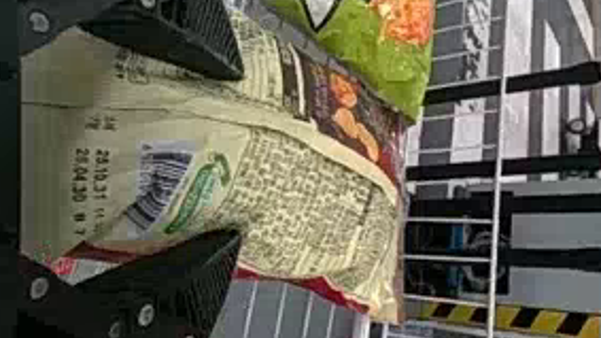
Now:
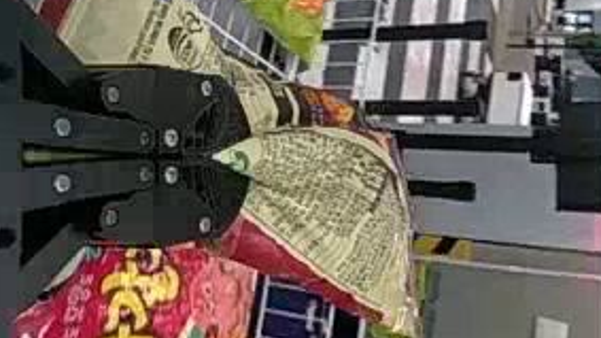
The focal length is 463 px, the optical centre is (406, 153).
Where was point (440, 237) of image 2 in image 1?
[565, 312]
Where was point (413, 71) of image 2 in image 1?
[511, 127]
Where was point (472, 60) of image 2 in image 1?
[573, 110]
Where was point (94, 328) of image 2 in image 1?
out of view
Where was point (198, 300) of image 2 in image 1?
out of view
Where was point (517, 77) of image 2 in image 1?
out of view
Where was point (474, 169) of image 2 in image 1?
out of view
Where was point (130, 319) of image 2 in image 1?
out of view
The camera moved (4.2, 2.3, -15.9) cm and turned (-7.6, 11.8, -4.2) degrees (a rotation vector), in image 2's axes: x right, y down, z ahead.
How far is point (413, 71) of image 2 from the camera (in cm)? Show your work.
Match in image 1: (511, 127)
Lens distortion: small
With the camera's turn undone = (511, 127) rotated by (7.6, -11.8, 4.2) degrees = (419, 70)
Parallax in x = 419 − 413 = 6 px, too small to triangulate
Depth ≈ 381.4 cm
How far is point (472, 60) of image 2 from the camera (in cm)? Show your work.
Match in image 1: (573, 110)
Lens distortion: small
With the camera's turn undone = (573, 110) rotated by (7.6, -11.8, 4.2) degrees = (478, 59)
Parallax in x = 478 − 472 = 6 px, too small to triangulate
Depth ≈ 580.9 cm
